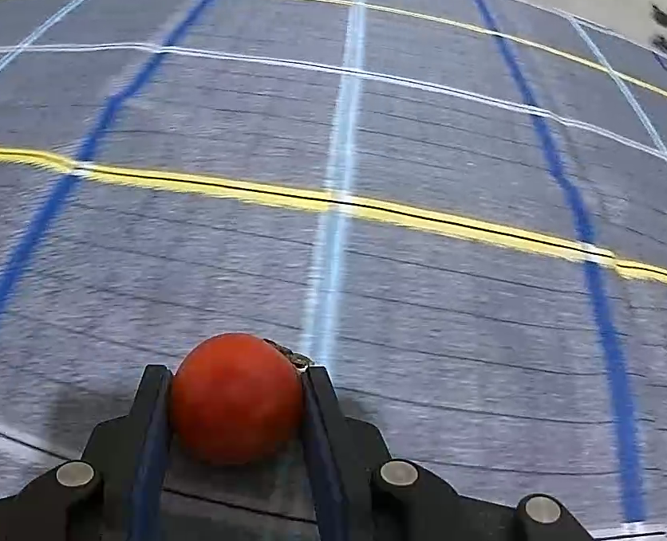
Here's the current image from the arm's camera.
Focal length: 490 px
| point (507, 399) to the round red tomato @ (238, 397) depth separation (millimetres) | 40 |
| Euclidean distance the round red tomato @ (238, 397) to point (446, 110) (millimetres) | 188 |
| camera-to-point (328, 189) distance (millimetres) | 184 |
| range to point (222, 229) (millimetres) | 164 |
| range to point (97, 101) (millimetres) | 204 |
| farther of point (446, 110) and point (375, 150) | point (446, 110) |
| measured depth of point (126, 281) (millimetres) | 145 |
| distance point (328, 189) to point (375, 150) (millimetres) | 34 |
